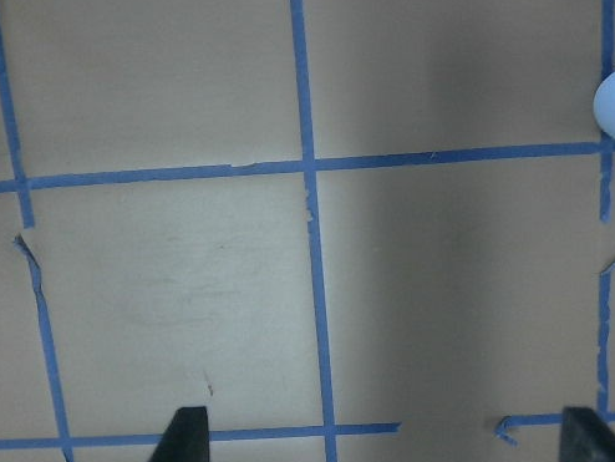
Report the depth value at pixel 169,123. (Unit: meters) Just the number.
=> 0.474
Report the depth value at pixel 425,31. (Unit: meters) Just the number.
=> 0.445
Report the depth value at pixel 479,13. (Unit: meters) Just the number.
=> 0.439
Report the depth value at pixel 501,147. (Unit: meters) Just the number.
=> 0.460
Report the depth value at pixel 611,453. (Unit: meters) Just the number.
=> 0.118
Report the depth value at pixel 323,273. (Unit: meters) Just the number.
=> 0.493
